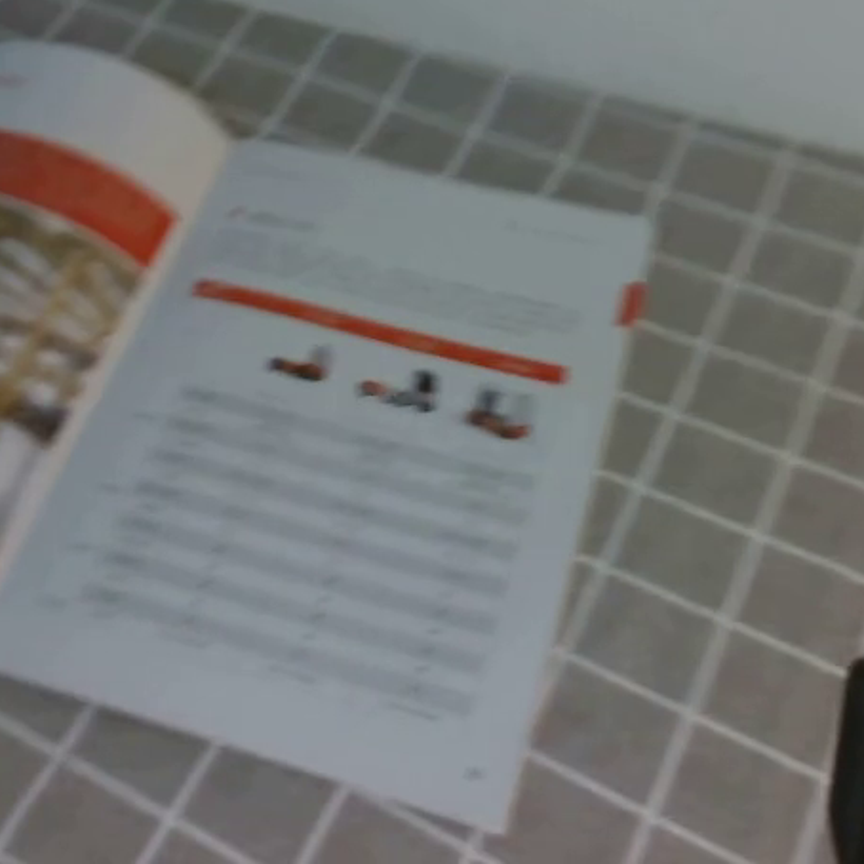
Is the page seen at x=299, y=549 more than 5 inches wide? Answer yes or no.
Yes.
Holding the camera still, in which sideways direction must the book be moved to be centred in the image?
Right.
Determine whether the page must move left or right to become horizontally centred in the image.
Right.
